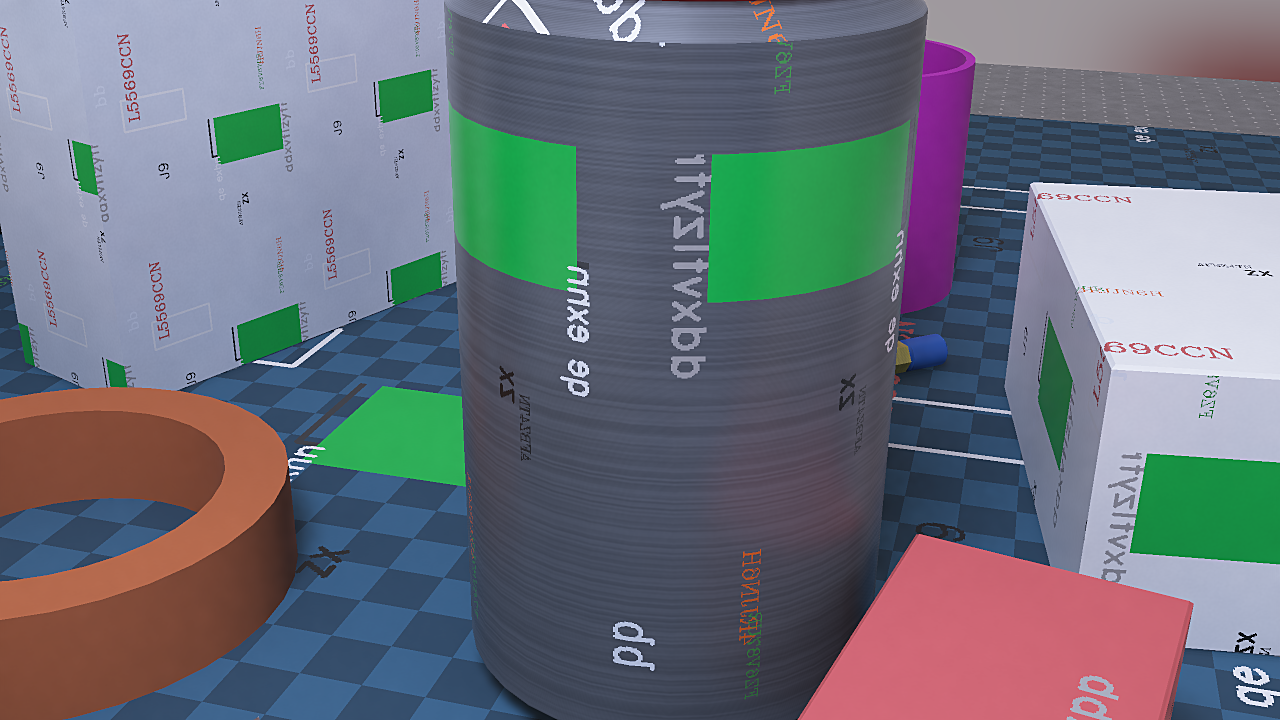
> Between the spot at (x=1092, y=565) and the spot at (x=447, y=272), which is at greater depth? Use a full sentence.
In this photo, of the spot at (x=1092, y=565) and the spot at (x=447, y=272), the more distant one is the spot at (x=447, y=272).
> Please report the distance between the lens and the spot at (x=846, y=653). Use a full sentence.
The estimated depth of the spot at (x=846, y=653) from the camera is 22.5 centimeters.
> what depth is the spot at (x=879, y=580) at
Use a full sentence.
The spot at (x=879, y=580) appears at a camera distance of 31.1 centimeters.
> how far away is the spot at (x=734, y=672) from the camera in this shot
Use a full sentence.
The photo places the spot at (x=734, y=672) at a depth of 24.6 centimeters.
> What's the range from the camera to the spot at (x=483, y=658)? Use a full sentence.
The photo places the spot at (x=483, y=658) at a depth of 27.1 centimeters.
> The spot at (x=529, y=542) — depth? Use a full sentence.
In this image, the depth of the spot at (x=529, y=542) is roughly 24.4 centimeters.
